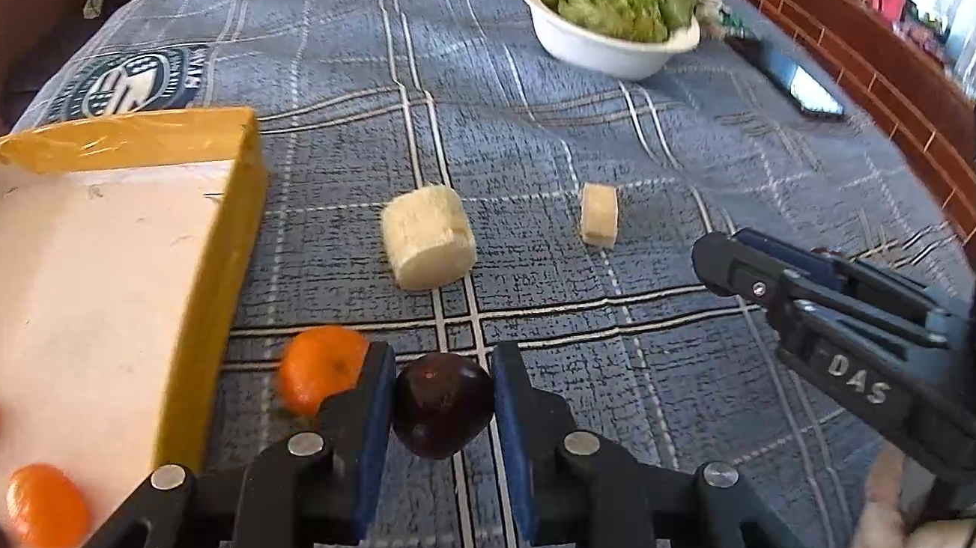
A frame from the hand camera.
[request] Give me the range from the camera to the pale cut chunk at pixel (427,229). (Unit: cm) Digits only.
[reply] 18
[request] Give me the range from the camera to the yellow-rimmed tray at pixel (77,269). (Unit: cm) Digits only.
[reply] 18
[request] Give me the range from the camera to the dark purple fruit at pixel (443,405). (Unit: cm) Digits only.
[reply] 11
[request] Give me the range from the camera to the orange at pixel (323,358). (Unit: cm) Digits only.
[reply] 14
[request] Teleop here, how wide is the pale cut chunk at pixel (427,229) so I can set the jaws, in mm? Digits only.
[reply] 35
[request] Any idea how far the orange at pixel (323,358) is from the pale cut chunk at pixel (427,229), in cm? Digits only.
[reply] 7
